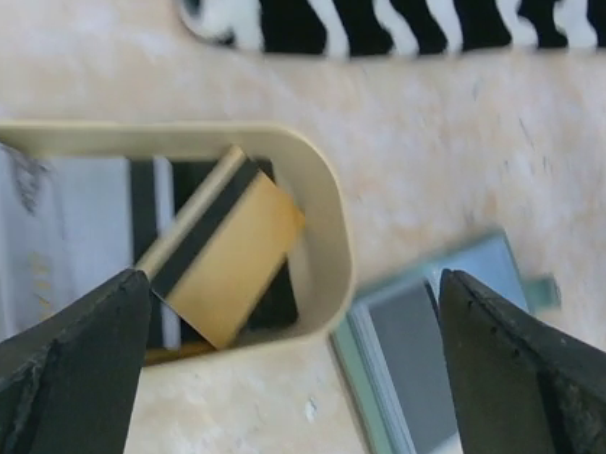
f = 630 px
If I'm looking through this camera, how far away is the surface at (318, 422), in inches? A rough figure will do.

Maybe 13 in.

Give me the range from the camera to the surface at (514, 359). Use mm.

100 mm, roughly.

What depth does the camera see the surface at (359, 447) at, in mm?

Estimated at 332 mm.

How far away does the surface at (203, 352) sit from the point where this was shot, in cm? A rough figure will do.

It's about 28 cm away.

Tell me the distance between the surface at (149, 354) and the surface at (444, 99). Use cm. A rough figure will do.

Estimated: 27 cm.

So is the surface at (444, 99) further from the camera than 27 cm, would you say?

yes

